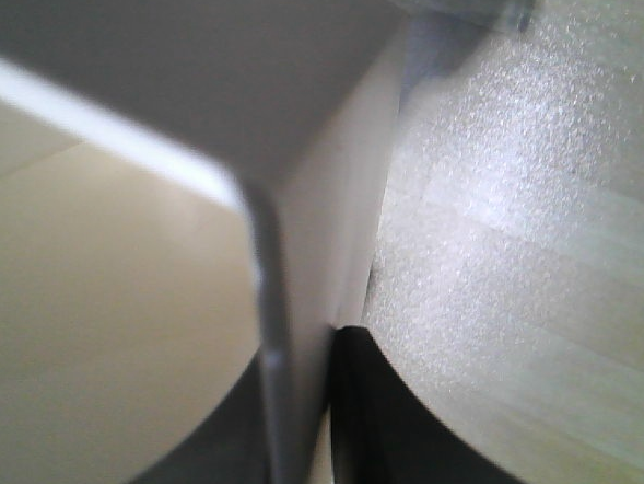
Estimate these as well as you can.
Determine the distance from the surface at (572, 323) to the surface at (274, 73). (Unit: cm) approximately 73.5 cm
What's the depth to the surface at (572, 323)? (Unit: cm) approximately 71.4 cm
the camera and the surface at (417, 148) less than 160 cm apart? Reply YES or NO. YES
Camera-wise, the surface at (274, 73) or the surface at (500, 241), which is closer? the surface at (274, 73)
